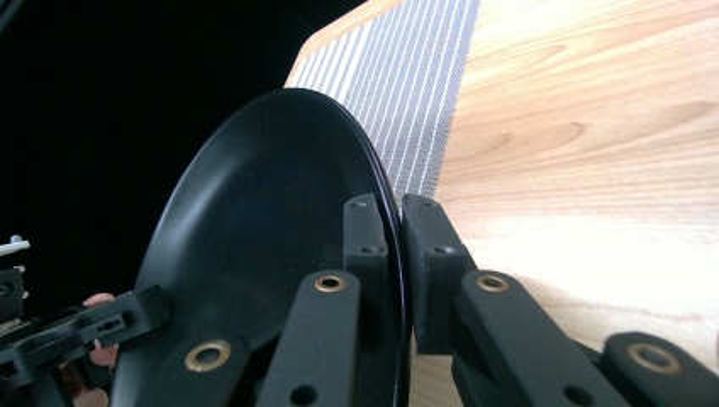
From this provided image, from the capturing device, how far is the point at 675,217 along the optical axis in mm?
154

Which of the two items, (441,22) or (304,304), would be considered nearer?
(304,304)

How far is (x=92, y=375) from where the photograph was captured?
21.6 cm

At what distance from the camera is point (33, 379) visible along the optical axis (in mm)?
182

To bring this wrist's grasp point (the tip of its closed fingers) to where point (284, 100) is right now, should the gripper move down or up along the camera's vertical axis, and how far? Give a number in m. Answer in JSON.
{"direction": "up", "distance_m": 0.060}

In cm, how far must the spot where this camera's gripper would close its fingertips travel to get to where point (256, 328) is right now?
11.1

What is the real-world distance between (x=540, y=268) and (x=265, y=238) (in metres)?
0.14

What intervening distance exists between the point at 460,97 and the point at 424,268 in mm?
228

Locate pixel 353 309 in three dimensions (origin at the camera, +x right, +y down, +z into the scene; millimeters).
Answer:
(-1, 18, 64)

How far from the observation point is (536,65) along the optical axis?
0.24m

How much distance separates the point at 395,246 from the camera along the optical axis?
9.4 centimetres

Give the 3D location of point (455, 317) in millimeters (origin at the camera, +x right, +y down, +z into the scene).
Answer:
(20, 24, 76)

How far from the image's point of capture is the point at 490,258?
0.20 metres

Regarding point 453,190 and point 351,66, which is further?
point 351,66

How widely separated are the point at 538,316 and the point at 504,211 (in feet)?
0.53

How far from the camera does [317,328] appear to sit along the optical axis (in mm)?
59

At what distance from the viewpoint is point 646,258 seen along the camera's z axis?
155 millimetres

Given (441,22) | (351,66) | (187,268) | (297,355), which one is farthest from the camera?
(351,66)

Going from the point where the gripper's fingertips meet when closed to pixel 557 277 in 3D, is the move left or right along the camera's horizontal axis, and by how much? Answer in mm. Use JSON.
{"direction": "right", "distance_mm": 87}

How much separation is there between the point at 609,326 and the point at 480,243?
7.5 cm

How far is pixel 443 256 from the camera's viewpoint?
76 mm

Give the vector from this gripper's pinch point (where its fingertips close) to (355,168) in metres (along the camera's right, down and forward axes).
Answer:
(-0.010, -0.020, 0.037)

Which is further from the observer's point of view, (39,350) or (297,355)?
(39,350)

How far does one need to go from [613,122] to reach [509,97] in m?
0.07

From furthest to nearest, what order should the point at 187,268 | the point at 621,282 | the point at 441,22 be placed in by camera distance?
the point at 441,22, the point at 187,268, the point at 621,282

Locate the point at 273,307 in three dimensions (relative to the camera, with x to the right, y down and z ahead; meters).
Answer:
(-0.042, 0.052, 0.184)

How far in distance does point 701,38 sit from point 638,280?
0.12 metres
